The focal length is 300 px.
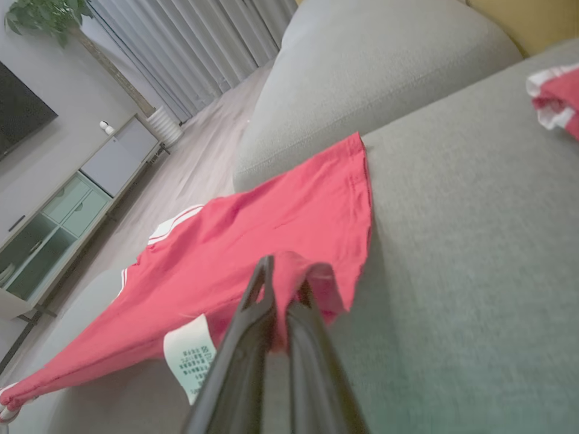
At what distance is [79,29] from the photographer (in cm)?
283.0

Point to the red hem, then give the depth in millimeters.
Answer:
(360, 185), 274 millimeters

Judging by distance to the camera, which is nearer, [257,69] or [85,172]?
[85,172]

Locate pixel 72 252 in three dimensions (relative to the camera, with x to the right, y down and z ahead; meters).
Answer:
(-1.491, 0.243, 1.931)

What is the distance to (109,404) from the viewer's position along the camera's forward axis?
0.266 m

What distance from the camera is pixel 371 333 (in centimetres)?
17.7

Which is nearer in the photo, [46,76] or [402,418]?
[402,418]

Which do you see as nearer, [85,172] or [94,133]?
[85,172]

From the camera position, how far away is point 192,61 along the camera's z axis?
3.627m

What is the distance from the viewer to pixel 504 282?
0.159 metres

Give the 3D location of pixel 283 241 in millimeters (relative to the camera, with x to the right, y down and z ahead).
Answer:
(-6, 21, 258)

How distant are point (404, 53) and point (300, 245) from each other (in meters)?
0.452

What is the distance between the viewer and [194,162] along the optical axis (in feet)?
7.647

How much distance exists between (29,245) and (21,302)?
39.5 centimetres

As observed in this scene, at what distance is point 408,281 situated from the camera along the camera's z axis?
188mm

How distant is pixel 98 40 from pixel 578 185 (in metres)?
4.323

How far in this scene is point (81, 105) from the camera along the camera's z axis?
281.2 centimetres

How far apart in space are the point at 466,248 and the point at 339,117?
1.325ft
